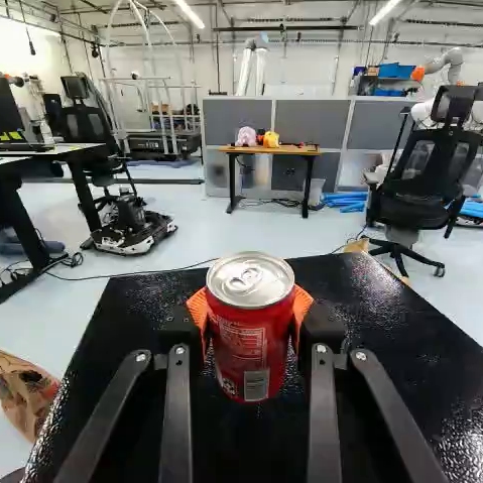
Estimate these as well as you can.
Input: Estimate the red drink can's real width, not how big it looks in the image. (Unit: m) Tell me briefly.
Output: About 0.048 metres.
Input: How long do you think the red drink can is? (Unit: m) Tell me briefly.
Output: 0.113 metres, roughly.
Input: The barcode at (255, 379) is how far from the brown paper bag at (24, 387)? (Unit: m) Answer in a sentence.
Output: I get 0.977 metres.
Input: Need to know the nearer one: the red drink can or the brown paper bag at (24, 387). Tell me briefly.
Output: the red drink can
